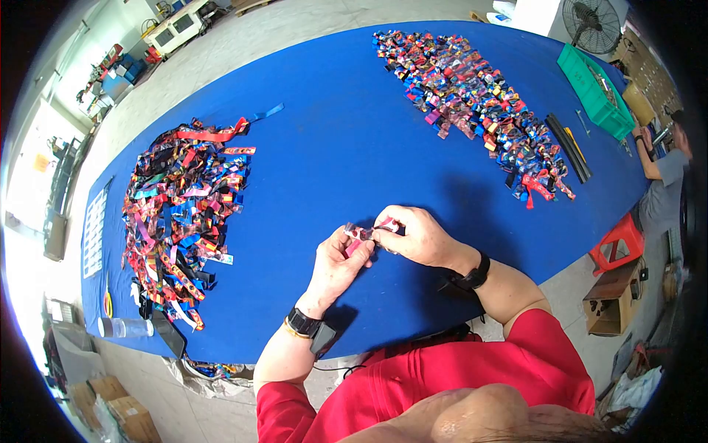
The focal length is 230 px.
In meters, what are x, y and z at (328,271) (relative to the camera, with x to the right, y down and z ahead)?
(-0.035, 0.081, 0.326)

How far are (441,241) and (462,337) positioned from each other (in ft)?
0.923

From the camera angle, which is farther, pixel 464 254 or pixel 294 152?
pixel 294 152

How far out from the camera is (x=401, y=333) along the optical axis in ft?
1.240

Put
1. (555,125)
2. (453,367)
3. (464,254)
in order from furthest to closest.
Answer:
(555,125) → (464,254) → (453,367)

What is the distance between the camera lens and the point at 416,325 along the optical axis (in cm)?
37.9

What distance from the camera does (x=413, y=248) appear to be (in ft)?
1.019

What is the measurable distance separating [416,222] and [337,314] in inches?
8.78

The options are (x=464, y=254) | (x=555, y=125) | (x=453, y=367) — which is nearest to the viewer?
(x=453, y=367)

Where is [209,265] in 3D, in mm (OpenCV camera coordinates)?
(-336, 117, 453)

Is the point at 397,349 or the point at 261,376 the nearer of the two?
the point at 261,376

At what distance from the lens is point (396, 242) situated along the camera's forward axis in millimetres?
327

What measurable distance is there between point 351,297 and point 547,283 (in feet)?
4.173

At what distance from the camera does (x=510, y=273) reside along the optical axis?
0.298 m

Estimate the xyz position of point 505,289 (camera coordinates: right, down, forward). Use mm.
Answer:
(251, 120, 293)

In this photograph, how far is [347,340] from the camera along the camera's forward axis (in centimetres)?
38.1

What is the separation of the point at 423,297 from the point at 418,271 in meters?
0.050

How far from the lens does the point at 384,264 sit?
406 mm

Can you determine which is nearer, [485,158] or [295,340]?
[295,340]

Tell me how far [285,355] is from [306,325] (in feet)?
0.230

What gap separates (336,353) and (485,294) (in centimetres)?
29.3

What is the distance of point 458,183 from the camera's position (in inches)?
17.13

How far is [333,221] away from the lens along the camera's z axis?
0.459 metres
